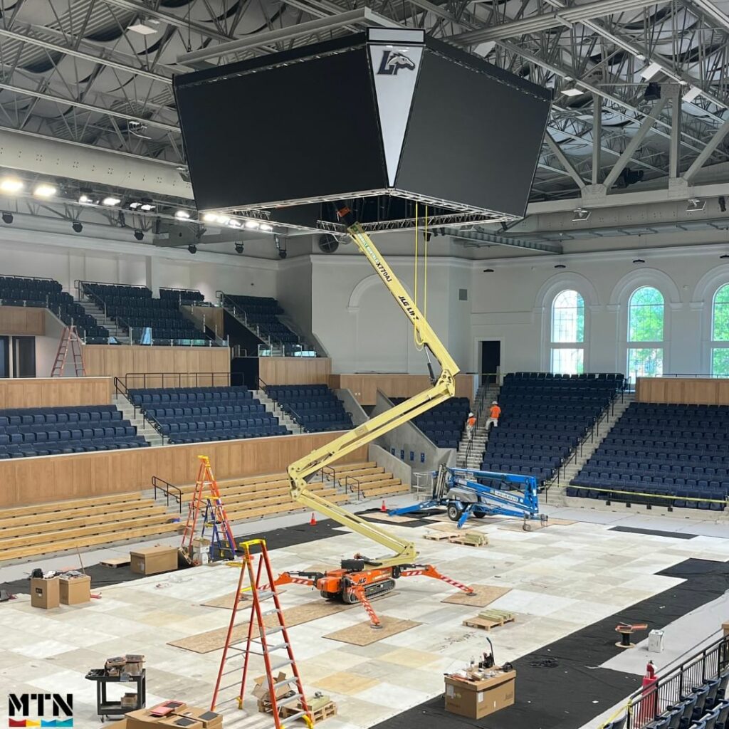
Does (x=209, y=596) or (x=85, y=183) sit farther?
(x=85, y=183)

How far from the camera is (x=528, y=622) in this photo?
1939 centimetres

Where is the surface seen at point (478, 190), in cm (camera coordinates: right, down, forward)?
(214, -328, 1725)

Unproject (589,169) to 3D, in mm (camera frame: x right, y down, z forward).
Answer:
(9094, -7913, 37094)

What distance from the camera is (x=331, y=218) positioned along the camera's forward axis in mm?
21078

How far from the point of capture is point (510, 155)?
17.7 m

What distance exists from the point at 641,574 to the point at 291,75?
15.7 m

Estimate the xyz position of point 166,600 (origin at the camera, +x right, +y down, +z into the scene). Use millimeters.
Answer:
(-4502, 5378, 20875)

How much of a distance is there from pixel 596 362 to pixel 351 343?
1165 centimetres

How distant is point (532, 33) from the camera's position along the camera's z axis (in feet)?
71.3

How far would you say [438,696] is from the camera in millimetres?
14930

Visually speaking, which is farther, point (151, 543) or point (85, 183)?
point (85, 183)

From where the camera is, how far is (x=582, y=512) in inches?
1314

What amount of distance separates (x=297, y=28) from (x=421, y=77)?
415 centimetres

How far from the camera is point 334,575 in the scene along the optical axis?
20625mm

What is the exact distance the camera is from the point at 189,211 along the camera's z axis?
119 feet

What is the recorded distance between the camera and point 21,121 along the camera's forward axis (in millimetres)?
29078

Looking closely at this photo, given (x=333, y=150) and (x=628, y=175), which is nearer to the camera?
(x=333, y=150)

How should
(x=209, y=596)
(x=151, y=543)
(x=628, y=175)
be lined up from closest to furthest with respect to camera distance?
(x=209, y=596)
(x=151, y=543)
(x=628, y=175)

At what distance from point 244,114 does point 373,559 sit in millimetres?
11672

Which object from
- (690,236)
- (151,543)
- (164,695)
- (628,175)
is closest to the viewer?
(164,695)

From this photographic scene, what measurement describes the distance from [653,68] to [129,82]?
47.1ft

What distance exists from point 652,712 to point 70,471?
20.1 metres
